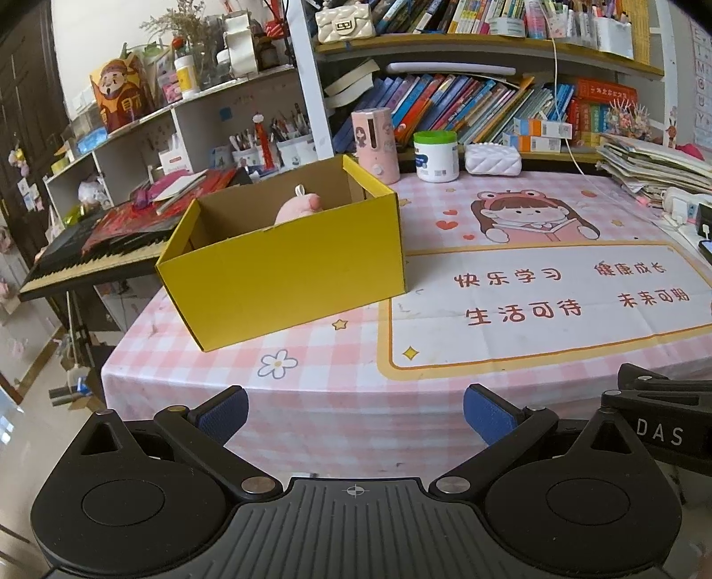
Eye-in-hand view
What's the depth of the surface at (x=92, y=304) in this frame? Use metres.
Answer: 1.470 metres
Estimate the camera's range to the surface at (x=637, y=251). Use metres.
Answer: 0.360 metres
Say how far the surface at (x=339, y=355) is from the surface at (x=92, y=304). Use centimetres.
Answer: 190.7 centimetres
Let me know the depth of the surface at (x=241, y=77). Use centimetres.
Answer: 63.2 centimetres
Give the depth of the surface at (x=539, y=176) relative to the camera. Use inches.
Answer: 24.3 inches
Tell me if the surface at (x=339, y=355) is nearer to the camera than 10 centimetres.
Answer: nope
